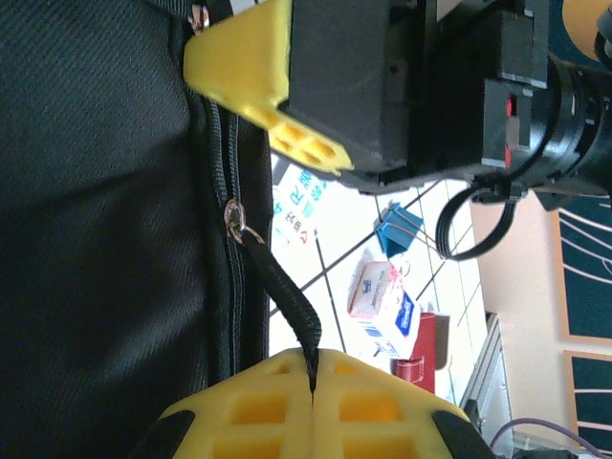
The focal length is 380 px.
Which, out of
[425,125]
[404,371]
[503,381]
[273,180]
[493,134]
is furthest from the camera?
[503,381]

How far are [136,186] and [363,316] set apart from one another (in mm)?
213

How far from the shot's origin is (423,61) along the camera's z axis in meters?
0.129

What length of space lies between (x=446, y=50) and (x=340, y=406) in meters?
0.115

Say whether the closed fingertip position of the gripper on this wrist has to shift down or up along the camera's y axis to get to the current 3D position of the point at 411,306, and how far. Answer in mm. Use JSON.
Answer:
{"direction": "down", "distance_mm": 31}

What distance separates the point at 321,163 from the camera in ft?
0.488

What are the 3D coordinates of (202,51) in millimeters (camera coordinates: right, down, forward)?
(-34, -59, 124)

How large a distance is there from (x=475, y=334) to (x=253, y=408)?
1.973ft

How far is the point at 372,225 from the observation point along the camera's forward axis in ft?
1.121

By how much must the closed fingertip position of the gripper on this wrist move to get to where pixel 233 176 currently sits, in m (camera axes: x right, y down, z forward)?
(-0.027, -0.054, 0.043)

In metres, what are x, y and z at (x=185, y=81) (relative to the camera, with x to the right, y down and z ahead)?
(-0.041, -0.052, 0.130)

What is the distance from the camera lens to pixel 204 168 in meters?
0.135

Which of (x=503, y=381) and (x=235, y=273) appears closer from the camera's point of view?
(x=235, y=273)

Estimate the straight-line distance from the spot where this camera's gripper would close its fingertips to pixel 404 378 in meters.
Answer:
0.293

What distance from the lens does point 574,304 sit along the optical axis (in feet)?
2.064

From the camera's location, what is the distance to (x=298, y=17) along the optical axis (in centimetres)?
11.1

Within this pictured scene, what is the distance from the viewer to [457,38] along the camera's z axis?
129 millimetres

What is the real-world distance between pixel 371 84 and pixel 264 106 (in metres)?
0.034

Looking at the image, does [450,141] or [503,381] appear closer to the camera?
[450,141]

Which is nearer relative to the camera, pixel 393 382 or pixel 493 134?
pixel 393 382

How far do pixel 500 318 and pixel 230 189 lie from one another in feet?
2.351

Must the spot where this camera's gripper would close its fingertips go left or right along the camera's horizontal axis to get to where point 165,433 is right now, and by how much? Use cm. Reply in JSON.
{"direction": "left", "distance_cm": 2.3}

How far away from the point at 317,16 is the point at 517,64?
0.194 feet

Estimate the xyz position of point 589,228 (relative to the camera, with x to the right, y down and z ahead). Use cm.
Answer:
(44.2, -0.6, 58.0)

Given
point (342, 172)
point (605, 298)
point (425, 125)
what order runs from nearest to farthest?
1. point (425, 125)
2. point (342, 172)
3. point (605, 298)

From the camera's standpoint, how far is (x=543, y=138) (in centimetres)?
14.3

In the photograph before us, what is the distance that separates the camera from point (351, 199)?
1.033ft
